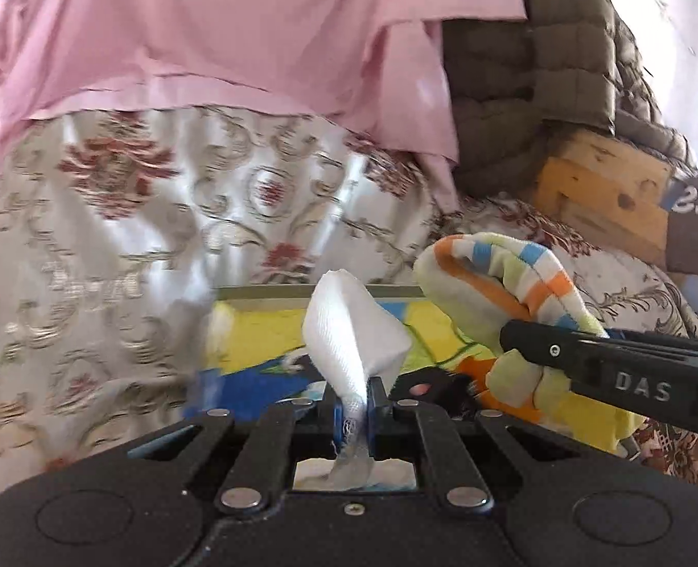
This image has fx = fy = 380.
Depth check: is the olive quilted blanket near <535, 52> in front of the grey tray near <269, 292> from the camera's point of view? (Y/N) N
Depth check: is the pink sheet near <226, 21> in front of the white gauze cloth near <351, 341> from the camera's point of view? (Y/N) N
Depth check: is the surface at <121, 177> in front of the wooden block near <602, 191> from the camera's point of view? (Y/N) Y
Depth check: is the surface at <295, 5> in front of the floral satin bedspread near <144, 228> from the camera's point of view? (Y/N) N
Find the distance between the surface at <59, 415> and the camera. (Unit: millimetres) 221 mm
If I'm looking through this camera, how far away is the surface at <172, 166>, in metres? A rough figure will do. 0.41 m
